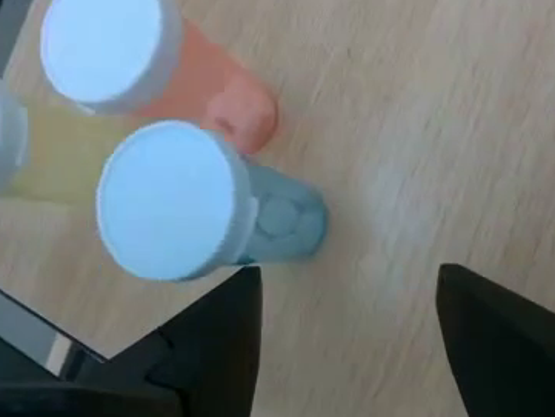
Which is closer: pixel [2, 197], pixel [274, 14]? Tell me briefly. Of pixel [2, 197] and pixel [274, 14], the camera is closer to pixel [2, 197].
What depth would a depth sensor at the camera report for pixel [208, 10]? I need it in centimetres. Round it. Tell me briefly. Pixel [208, 10] is at a depth of 15 cm.
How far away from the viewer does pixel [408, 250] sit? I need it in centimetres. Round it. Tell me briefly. In this image, the depth of pixel [408, 250] is roughly 13 cm.
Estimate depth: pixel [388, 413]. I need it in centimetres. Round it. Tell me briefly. The depth of pixel [388, 413] is 12 cm.
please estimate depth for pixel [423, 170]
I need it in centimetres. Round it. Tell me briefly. Looking through the camera, pixel [423, 170] is about 13 cm away.
